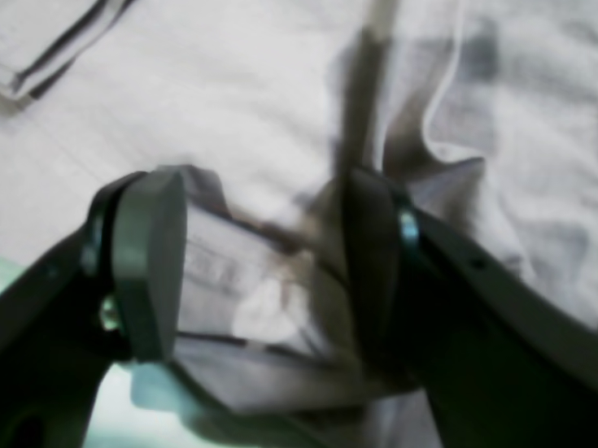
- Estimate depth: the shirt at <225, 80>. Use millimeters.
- Close to 111 mm.
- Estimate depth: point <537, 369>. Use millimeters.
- Close to 61 mm.
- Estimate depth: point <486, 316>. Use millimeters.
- Close to 68 mm.
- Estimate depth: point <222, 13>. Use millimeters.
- Close to 111 mm.
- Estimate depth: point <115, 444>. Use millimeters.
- Close to 135 mm.
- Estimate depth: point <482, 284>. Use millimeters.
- Close to 72 mm.
